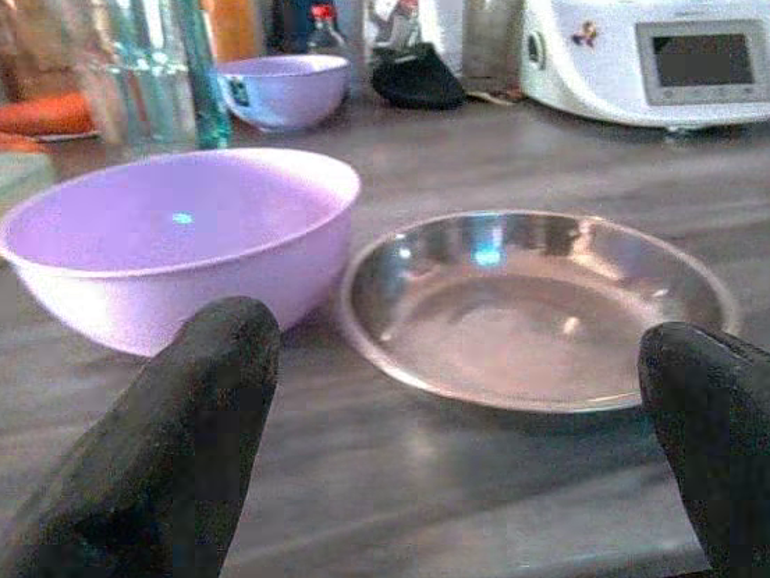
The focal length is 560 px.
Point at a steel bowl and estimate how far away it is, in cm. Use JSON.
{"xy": [503, 309], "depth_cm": 26.4}
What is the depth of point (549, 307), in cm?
26.4
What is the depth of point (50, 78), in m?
0.603
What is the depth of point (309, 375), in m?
0.234
